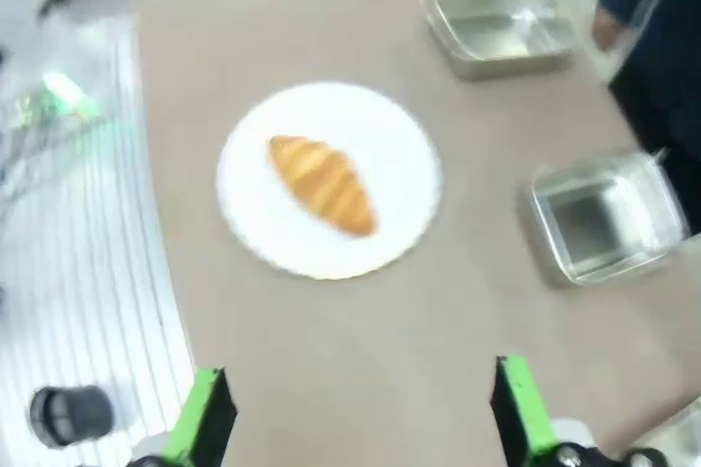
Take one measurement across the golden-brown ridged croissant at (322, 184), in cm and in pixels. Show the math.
Actual span ≈ 6.3 cm
Edges: (303, 204), (348, 159)
Apparent span = √((348 - 303)² + (204 - 159)²) = 64 px
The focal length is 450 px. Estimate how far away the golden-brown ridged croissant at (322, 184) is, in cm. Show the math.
Depth = focal length · actual span / apparent span = 450 · 6.3 / 64 = 44.3 cm
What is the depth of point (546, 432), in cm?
9.4
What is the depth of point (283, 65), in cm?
50.1
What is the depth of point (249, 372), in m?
0.42
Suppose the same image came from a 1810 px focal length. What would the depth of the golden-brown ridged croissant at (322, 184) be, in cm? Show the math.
Depth = focal length · actual span / apparent span = 1810 · 6.3 / 64 = 178.2 cm
